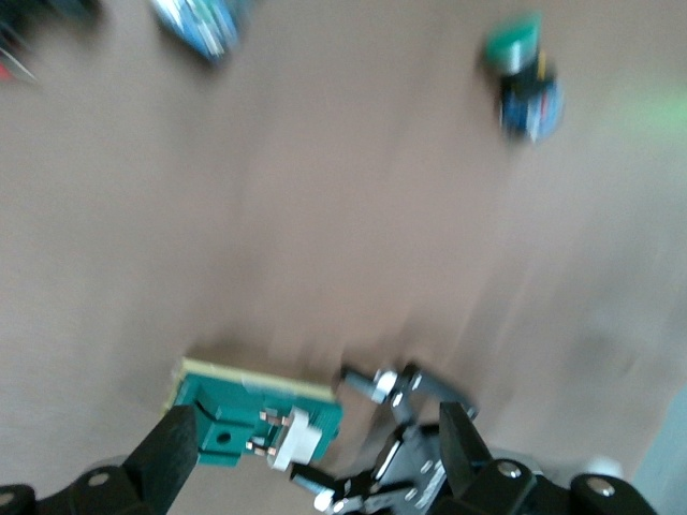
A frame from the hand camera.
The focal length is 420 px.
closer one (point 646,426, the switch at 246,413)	the switch at 246,413
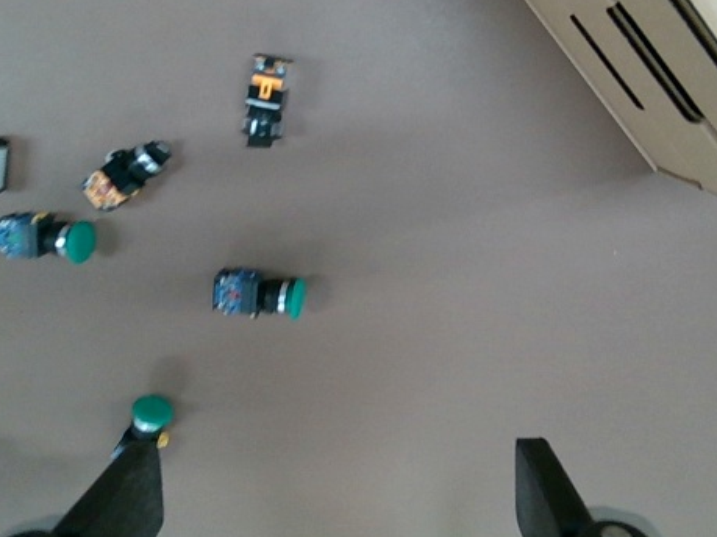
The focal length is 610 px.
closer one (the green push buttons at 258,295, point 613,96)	point 613,96
